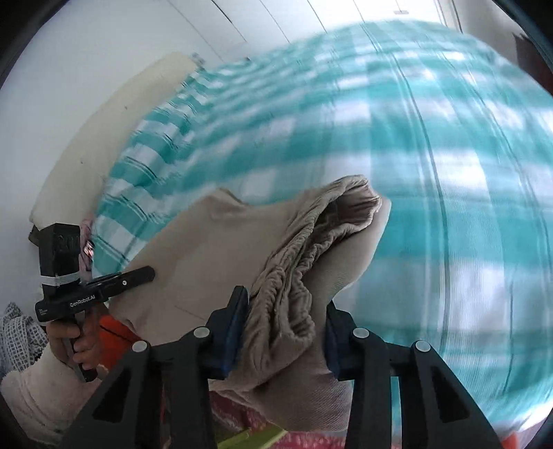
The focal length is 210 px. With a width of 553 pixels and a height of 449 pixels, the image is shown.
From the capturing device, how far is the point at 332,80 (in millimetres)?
452

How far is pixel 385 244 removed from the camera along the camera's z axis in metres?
0.21

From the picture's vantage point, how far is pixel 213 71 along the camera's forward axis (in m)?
1.04

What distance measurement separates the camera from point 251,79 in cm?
85.4

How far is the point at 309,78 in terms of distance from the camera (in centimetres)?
52.8

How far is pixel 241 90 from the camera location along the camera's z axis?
806 mm

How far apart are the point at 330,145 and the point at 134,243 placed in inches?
23.30

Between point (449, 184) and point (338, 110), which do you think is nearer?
point (449, 184)

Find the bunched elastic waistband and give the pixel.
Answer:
(311, 249)

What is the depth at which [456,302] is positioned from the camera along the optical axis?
5.55 inches

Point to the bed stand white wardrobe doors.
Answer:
[294,20]

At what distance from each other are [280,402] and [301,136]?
416 millimetres

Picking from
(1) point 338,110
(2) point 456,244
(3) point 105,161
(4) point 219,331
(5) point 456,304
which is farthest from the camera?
(3) point 105,161

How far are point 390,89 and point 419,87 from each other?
71 millimetres

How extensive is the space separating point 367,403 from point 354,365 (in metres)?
0.02

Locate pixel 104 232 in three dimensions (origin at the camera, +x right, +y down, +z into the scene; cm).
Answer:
(-57.3, -1.4, 52.2)

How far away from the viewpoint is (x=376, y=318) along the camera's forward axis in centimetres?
17.3

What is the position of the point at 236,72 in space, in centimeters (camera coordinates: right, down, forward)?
(-27.7, -105.6, 103.7)

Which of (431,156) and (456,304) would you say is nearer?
(456,304)
